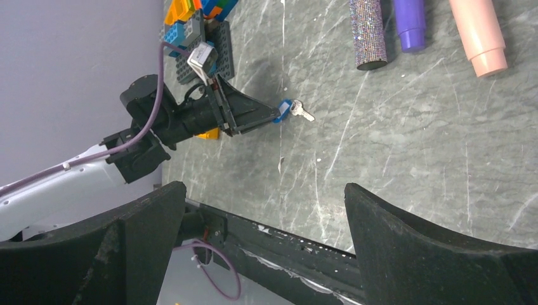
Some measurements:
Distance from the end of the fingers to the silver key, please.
33.5 cm
